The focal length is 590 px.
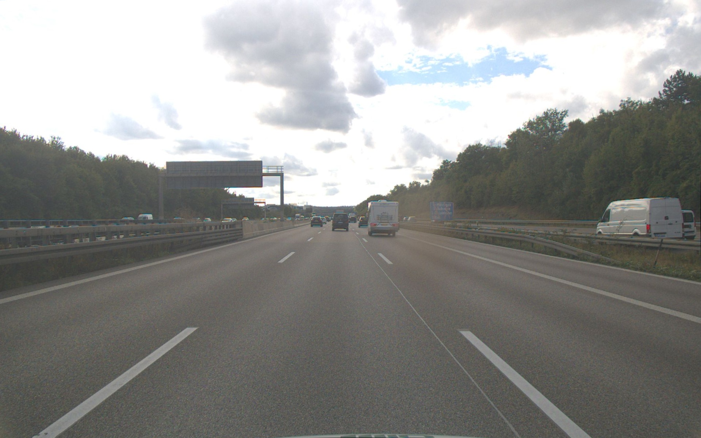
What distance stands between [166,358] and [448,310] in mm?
5030

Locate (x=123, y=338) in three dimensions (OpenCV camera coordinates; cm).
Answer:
(-291, 147, 738)

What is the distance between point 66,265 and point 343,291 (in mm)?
8191

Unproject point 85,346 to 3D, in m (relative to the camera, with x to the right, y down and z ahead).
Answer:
(-3.15, 1.46, 6.86)

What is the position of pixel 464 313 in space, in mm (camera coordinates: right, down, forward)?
(1750, 1512, 9527)

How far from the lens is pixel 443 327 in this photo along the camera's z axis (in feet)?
27.5

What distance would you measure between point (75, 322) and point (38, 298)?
113 inches

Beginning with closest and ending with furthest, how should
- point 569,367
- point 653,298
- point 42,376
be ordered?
1. point 42,376
2. point 569,367
3. point 653,298

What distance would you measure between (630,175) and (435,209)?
74.5 feet

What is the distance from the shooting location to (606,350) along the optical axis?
691 centimetres

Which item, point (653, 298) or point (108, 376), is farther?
point (653, 298)

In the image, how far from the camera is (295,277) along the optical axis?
1497 centimetres

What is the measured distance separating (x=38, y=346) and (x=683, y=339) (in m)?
7.92

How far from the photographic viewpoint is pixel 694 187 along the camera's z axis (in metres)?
53.9

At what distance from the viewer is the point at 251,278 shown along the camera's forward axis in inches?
577

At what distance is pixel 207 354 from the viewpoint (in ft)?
21.5

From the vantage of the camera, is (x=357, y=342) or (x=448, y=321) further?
(x=448, y=321)

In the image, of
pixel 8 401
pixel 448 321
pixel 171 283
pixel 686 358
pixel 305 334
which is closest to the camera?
pixel 8 401

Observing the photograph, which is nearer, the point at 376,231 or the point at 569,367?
the point at 569,367

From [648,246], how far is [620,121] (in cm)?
5365

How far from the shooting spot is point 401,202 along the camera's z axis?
47377 millimetres

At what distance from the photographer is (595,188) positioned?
70491mm

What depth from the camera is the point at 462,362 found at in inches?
247
